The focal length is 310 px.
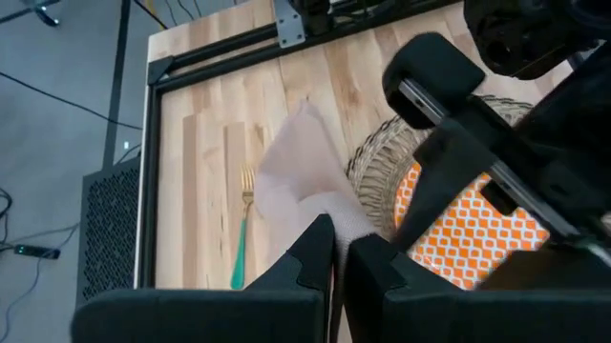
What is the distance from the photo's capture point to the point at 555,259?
0.140 m

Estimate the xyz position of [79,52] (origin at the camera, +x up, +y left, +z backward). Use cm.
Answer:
(86.6, 162.2, -217.2)

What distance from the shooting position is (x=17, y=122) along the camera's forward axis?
206.0 centimetres

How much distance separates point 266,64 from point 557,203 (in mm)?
570

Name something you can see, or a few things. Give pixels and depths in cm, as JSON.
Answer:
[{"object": "green-handled fork", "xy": [242, 237], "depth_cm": 50.7}]

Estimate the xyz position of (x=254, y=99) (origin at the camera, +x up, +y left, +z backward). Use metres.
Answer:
(0.145, 0.103, -0.599)

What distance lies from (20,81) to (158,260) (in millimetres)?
2533

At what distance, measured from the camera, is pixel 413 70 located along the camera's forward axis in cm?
14.7

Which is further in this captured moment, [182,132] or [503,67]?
[182,132]

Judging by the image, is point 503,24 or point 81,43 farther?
point 81,43

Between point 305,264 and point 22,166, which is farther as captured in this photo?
point 22,166

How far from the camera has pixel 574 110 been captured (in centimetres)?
13.9

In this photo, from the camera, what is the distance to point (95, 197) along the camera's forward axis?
2.888 feet

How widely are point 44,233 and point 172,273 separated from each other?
1685mm

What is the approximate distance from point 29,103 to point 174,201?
2.337 metres

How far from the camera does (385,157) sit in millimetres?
492

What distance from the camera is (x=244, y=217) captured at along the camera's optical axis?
0.519 meters

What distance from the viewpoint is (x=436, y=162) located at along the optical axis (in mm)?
164
